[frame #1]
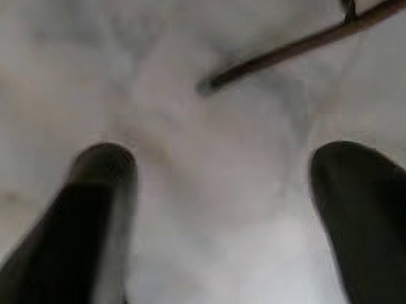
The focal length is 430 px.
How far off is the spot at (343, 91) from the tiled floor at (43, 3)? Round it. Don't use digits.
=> Twenty-one inches.
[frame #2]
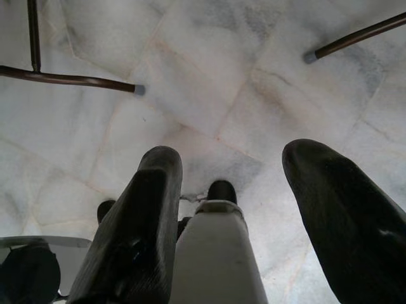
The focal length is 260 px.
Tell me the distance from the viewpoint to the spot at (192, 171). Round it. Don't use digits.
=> Twenty-five inches.
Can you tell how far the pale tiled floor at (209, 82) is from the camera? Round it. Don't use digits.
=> Twenty-six inches.
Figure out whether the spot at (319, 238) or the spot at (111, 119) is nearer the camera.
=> The spot at (319, 238).
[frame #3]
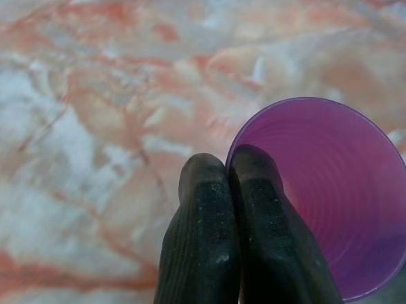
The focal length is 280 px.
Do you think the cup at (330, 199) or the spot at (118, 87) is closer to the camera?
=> The cup at (330, 199).
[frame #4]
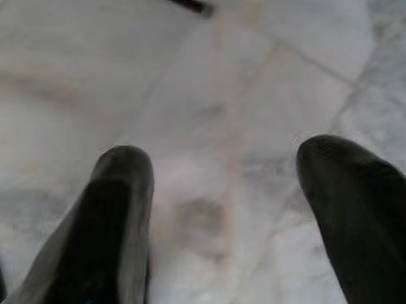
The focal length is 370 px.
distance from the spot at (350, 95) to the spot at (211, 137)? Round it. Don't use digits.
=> Eleven inches.
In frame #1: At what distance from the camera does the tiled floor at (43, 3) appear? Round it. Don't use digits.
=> Thirty inches.
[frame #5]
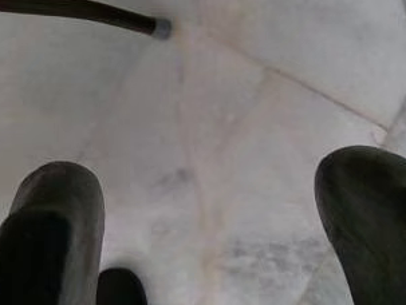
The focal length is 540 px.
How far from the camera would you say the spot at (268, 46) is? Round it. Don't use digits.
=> Twenty-seven inches.
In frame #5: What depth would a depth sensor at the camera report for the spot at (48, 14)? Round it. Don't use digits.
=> Twenty-two inches.
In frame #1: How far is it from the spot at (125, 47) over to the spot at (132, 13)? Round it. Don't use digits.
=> Three inches.
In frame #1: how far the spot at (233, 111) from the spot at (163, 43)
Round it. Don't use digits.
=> Seven inches.
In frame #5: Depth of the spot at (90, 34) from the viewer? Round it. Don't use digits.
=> Twenty-six inches.
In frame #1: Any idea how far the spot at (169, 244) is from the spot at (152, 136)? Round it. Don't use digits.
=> Six inches.
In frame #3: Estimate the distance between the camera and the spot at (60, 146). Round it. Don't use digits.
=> Eight inches.
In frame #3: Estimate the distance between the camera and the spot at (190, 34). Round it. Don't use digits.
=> Eleven inches.
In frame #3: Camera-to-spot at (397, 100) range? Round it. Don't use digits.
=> Eleven inches.
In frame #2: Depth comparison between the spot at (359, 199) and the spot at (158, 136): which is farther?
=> The spot at (158, 136).
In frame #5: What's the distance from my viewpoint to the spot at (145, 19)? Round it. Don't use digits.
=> Twenty-five inches.
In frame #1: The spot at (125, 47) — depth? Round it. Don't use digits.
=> Twenty-eight inches.
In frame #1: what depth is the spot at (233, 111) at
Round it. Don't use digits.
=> Twenty-seven inches.
